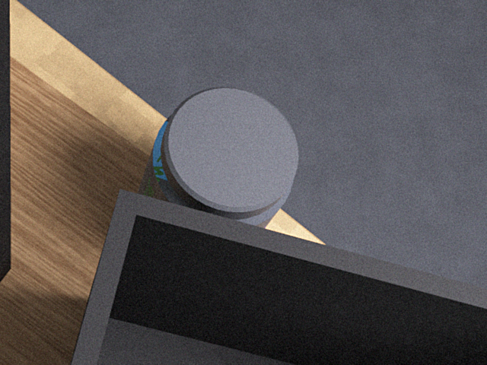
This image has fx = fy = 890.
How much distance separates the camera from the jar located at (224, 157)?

44.7 centimeters

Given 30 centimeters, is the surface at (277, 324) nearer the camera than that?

no

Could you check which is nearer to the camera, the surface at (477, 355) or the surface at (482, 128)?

the surface at (477, 355)

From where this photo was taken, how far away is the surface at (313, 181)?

141.3 centimeters

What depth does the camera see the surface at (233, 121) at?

45.6 centimeters

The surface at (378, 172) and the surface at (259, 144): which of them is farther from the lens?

the surface at (378, 172)

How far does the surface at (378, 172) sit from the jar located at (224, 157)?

102.6 centimeters

